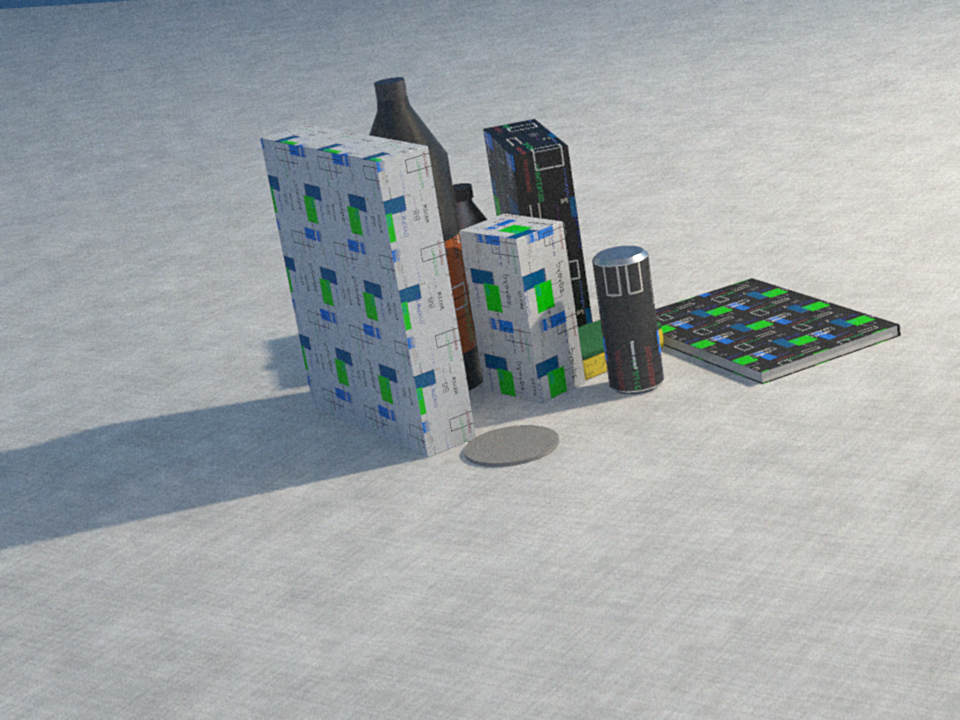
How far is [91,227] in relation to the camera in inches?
107.72

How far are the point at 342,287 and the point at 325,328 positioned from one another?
0.233 ft

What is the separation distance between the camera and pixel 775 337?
5.854 ft

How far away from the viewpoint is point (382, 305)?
164.3 cm

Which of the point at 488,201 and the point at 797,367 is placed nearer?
the point at 797,367

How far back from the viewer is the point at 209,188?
286.5cm

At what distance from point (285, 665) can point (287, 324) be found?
839 mm

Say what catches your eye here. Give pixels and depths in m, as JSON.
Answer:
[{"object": "box", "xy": [522, 306], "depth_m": 1.719}, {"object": "can", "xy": [628, 319], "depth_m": 1.703}]

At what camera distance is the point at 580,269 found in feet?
6.177

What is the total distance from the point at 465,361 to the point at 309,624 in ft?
1.571

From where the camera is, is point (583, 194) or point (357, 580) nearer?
point (357, 580)

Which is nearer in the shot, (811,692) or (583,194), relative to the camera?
(811,692)

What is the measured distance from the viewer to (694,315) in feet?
6.183

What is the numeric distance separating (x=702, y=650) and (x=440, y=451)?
18.52 inches

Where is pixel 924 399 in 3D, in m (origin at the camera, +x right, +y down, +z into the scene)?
(0.392, 0.035, 1.612)

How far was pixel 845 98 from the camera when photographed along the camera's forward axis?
109.30 inches

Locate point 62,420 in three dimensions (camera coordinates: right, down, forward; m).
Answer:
(-0.438, 0.063, 1.917)

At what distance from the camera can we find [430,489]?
1.591 meters
